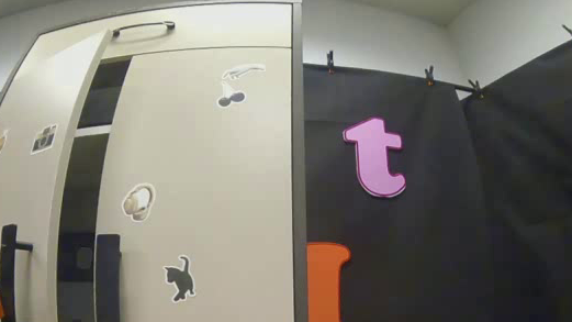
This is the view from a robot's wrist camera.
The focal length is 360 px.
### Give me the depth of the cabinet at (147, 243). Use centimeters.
38.2 centimeters

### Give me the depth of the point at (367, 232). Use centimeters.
95.2 centimeters

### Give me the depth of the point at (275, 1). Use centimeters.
63.0 centimeters

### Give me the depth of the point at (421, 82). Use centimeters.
123.4 centimeters

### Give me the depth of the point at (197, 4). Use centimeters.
60.9 centimeters

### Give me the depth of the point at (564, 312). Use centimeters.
63.2 centimeters

